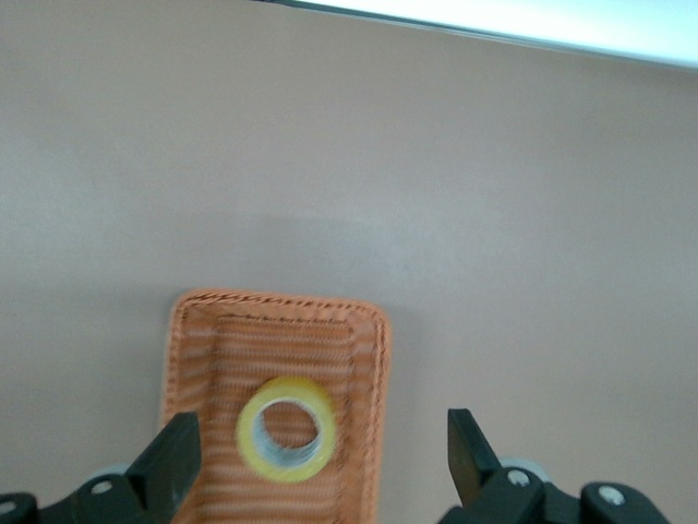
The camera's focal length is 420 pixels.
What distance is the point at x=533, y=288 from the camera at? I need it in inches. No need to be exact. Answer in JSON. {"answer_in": 21}
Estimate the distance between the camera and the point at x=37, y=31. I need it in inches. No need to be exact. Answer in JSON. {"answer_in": 20}
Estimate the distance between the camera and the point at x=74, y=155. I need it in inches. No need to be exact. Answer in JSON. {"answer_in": 20}
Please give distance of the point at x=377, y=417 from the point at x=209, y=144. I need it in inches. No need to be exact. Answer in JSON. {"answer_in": 15}
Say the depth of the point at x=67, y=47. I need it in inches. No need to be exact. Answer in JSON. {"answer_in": 20}
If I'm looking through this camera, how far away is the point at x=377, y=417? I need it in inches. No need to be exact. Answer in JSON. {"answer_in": 19}
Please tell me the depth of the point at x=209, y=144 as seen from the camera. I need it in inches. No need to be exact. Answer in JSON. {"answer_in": 21}
